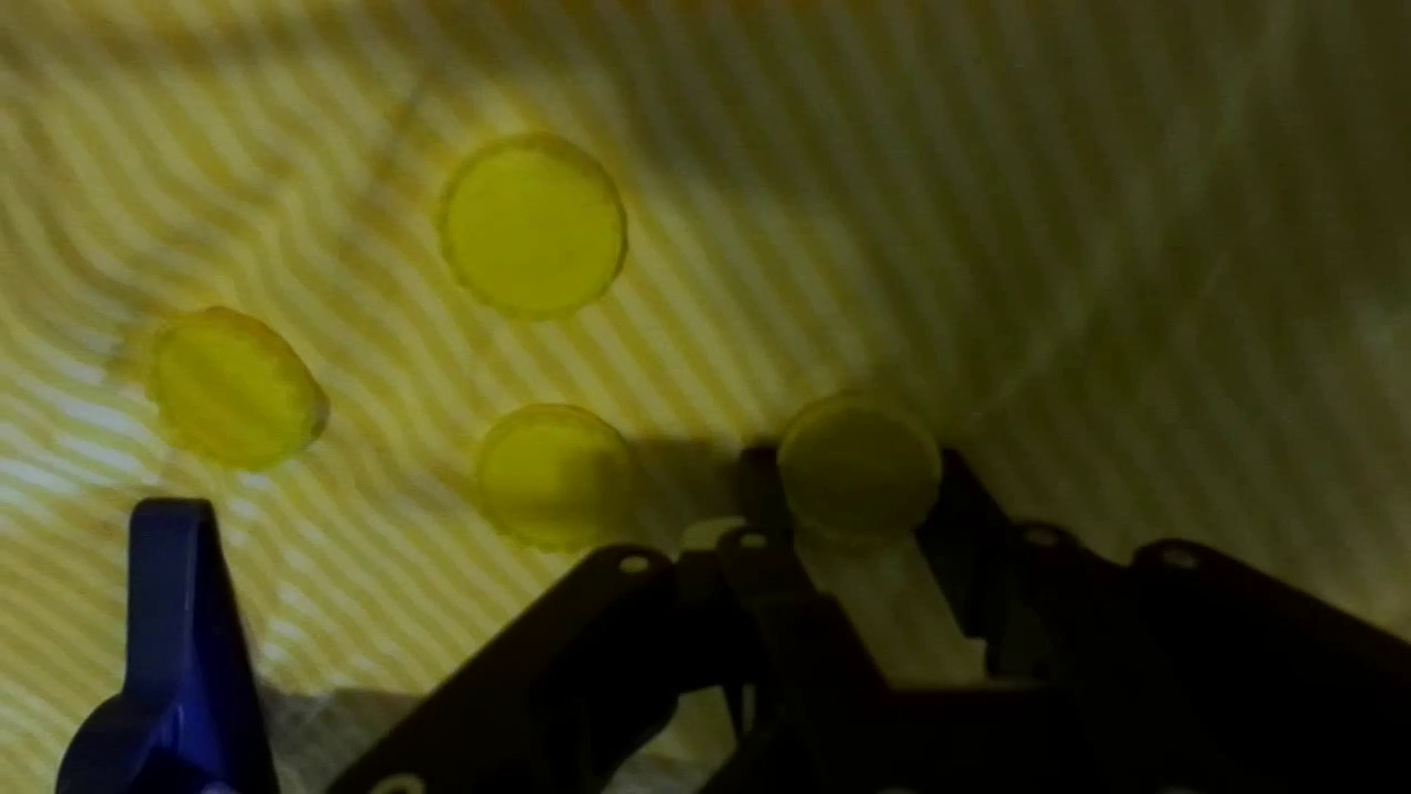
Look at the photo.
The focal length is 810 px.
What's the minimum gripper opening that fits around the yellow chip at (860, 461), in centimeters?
3 cm
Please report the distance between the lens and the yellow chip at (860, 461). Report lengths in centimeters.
16 cm
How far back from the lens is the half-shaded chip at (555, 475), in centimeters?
16 cm
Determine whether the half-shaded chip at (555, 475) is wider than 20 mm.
Yes
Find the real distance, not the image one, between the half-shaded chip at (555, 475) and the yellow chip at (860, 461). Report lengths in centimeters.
6 cm
